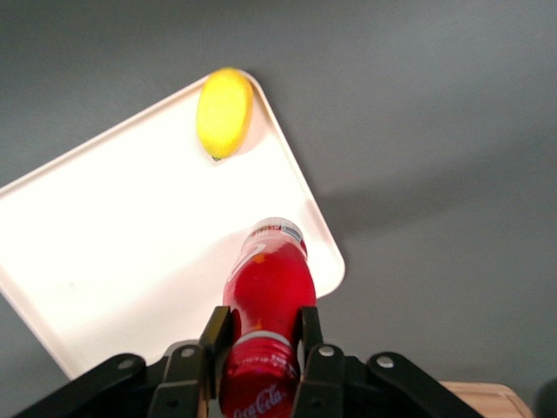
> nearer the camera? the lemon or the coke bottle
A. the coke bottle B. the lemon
A. the coke bottle
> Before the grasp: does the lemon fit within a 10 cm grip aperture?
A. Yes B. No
A. Yes
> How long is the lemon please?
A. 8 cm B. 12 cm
A. 8 cm
